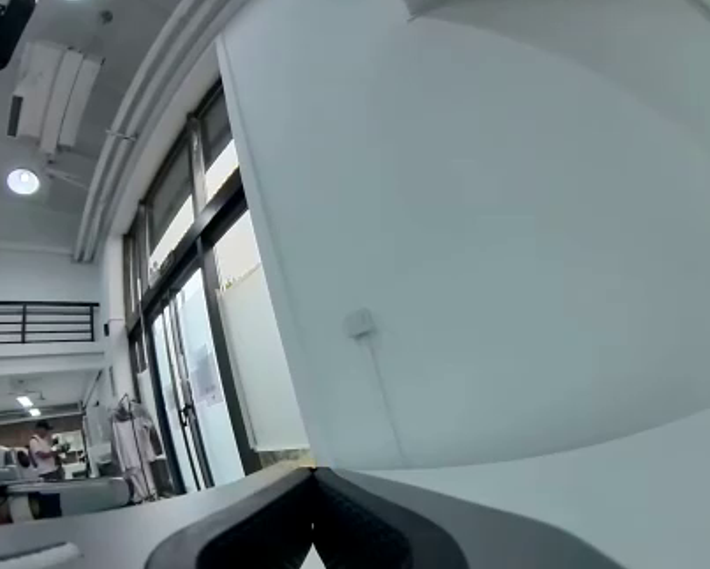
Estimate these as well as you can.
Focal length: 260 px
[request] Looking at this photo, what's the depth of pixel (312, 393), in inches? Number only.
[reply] 38.5
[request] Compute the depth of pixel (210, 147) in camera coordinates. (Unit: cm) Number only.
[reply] 281.0
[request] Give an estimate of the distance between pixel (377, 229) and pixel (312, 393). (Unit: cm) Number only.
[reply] 67.2
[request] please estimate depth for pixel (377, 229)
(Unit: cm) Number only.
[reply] 96.8
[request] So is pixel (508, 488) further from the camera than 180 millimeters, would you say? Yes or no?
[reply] Yes.
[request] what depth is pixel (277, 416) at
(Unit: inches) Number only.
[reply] 59.9
